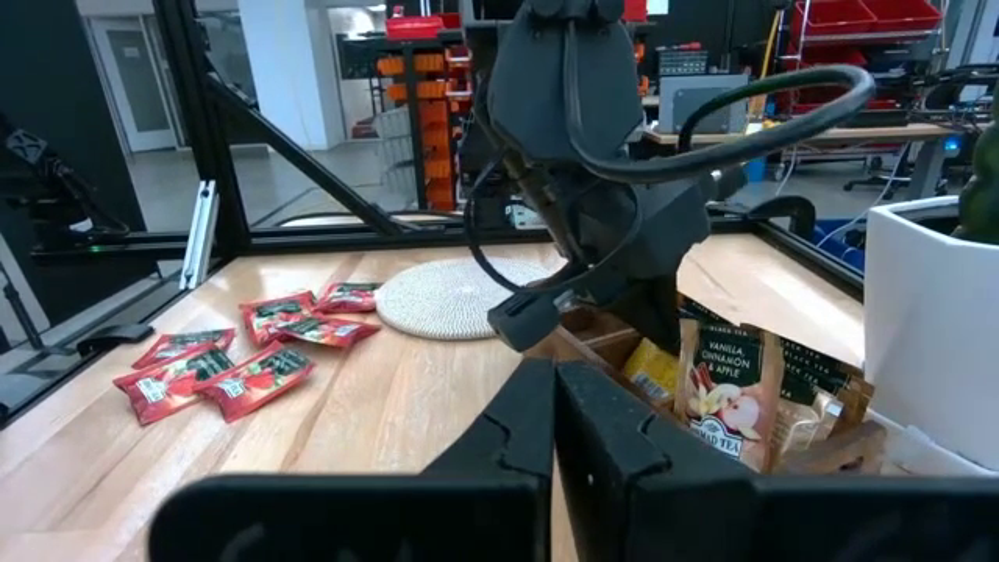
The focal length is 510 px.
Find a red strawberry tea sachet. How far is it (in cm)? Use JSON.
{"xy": [337, 333], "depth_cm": 46.1}
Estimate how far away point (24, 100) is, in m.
2.118
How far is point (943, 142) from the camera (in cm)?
267.5
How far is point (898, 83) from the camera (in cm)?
321.7
